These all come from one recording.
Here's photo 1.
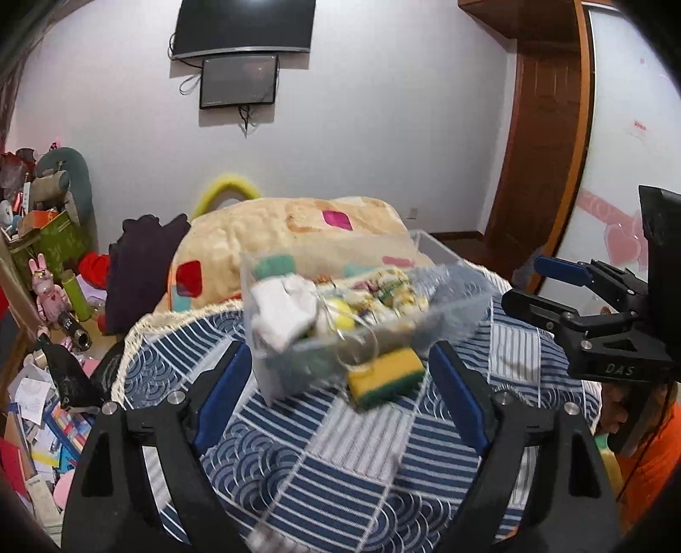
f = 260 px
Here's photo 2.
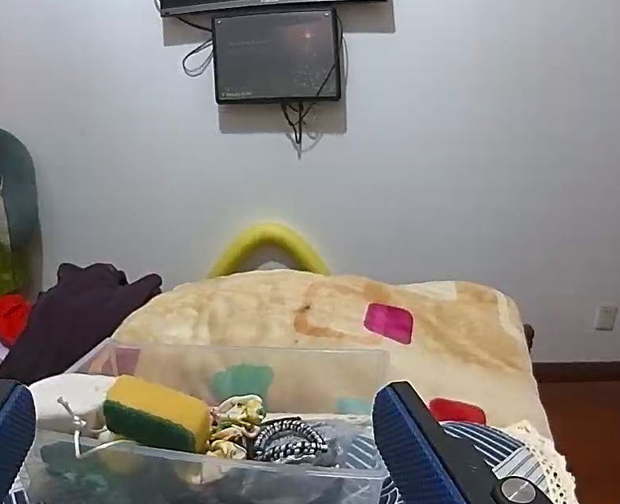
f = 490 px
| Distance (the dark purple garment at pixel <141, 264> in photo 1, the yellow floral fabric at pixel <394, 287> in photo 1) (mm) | 620 |
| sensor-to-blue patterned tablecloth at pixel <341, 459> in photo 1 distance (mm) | 173 |
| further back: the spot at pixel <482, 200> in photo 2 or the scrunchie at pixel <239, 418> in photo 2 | spot at pixel <482, 200> in photo 2 |
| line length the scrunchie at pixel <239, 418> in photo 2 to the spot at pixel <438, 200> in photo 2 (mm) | 1379 |
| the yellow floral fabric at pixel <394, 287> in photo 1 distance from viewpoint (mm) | 254 |
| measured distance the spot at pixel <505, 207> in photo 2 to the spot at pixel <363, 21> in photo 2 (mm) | 743 |
